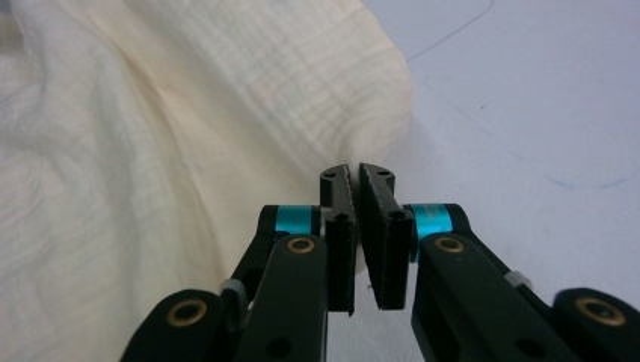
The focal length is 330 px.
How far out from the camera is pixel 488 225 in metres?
0.155

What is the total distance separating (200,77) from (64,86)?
9.0 centimetres

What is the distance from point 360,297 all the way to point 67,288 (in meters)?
0.135

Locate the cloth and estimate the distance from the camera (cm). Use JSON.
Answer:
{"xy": [151, 151], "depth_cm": 17.7}

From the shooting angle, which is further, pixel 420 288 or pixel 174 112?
pixel 174 112

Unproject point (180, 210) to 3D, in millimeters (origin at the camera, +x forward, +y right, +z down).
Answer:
(164, -70, 15)

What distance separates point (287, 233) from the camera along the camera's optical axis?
8.2 cm

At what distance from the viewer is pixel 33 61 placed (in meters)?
0.216

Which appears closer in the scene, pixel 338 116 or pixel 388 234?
pixel 388 234

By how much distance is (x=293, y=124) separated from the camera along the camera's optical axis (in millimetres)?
163

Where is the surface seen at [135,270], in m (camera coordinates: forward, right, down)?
(0.154, -0.087, 0.043)

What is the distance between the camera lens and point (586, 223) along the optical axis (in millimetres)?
153

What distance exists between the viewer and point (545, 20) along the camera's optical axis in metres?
0.222

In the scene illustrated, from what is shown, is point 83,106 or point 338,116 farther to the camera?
point 83,106

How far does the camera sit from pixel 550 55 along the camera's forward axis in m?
0.206

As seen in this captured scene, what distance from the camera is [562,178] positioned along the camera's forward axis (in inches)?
6.49

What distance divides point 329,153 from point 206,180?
0.068 meters

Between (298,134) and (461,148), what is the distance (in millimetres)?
88
